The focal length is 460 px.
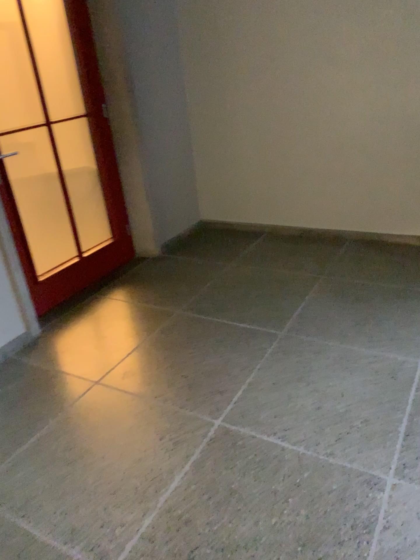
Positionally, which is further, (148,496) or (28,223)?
(28,223)

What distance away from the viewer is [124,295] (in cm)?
305

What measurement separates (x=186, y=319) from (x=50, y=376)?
2.64 ft

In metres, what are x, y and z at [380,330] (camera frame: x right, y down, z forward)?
(0.89, 0.29, 2.40)

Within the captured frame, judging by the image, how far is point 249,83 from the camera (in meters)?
3.42

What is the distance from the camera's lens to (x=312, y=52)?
3127 mm

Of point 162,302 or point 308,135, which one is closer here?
point 162,302

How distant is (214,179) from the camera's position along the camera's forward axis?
3910 millimetres

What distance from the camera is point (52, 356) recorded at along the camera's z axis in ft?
8.09

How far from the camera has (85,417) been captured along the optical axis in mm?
2002

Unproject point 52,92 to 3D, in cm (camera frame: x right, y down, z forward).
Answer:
(-94, -110, 278)

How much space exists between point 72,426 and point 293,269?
1813 mm

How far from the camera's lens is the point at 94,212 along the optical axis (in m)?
3.27

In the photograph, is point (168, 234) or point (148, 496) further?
point (168, 234)

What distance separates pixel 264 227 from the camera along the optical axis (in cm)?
388

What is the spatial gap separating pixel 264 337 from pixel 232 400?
524 mm

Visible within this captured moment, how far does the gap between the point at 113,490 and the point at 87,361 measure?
86 cm

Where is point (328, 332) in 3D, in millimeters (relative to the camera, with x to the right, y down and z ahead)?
(628, 309, 2434)

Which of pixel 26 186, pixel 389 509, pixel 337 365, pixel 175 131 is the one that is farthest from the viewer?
pixel 175 131

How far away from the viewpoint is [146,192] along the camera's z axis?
3.43 meters

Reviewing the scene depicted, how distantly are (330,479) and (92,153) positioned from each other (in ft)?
8.17

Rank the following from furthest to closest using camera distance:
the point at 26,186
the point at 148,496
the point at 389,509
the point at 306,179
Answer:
the point at 306,179
the point at 26,186
the point at 148,496
the point at 389,509

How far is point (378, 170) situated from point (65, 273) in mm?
2266
